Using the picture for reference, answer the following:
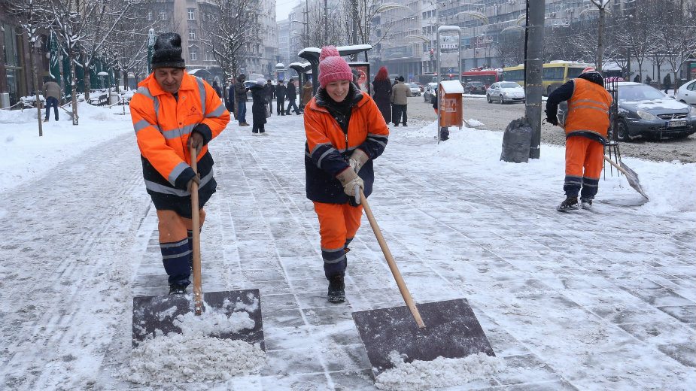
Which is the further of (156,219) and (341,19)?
(341,19)

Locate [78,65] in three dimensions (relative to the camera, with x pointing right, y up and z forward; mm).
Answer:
(-14845, 7194, 38125)

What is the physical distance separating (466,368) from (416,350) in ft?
0.83

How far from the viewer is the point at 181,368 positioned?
3.32 m

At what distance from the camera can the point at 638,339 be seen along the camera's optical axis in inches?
147

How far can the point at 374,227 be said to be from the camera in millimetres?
3678

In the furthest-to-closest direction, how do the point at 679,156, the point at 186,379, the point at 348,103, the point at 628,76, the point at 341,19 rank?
the point at 341,19 → the point at 628,76 → the point at 679,156 → the point at 348,103 → the point at 186,379

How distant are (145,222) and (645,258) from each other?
15.4ft

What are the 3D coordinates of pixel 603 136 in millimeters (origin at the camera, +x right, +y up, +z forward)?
(2654, 615, 7199)

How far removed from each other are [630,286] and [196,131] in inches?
120

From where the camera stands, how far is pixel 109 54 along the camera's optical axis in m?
49.9

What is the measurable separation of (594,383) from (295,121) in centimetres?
2199

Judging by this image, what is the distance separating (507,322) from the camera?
13.1ft

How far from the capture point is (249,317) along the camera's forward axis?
11.9 ft

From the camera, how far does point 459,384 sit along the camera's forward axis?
3.21 metres

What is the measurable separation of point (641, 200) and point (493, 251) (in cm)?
289

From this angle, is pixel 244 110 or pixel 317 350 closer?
pixel 317 350

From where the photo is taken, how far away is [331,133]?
4234 millimetres

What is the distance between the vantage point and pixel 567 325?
393 centimetres

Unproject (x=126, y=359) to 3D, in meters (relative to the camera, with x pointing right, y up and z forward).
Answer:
(-1.14, -0.84, 3.57)

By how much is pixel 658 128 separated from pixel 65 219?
39.0ft

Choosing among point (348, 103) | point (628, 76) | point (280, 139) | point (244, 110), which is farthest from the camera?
point (628, 76)

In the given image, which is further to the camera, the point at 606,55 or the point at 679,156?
the point at 606,55
